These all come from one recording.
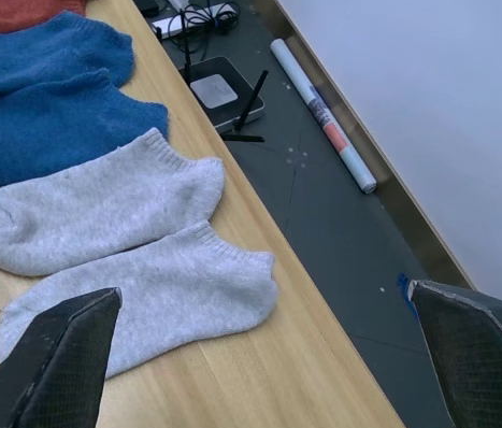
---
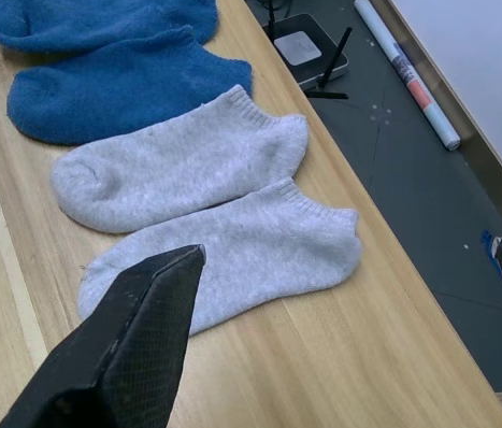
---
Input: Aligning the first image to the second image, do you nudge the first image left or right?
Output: right
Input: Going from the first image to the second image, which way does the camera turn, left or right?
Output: left
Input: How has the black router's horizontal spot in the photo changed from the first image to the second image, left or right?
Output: right
